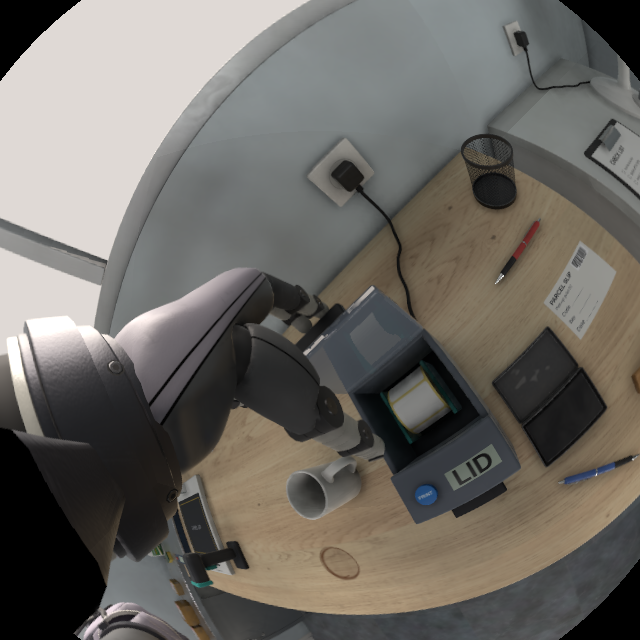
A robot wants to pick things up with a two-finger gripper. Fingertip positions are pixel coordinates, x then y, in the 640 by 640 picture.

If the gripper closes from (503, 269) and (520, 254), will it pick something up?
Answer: No

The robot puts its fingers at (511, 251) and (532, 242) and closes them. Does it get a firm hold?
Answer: No

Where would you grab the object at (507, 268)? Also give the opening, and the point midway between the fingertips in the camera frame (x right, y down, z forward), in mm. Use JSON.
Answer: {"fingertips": [[512, 239], [532, 255]], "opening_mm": 40, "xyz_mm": [296, -107, 252]}

